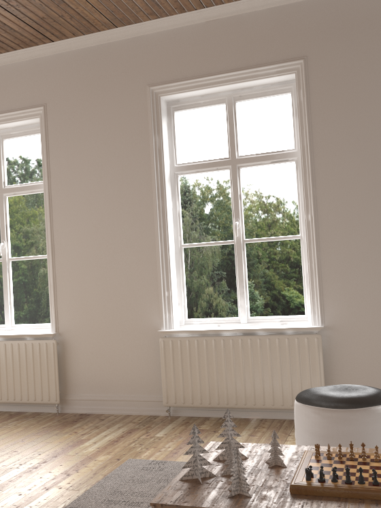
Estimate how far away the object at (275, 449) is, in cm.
241.9
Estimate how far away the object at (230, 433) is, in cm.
252.3
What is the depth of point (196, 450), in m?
2.260
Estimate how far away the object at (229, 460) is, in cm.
234.0
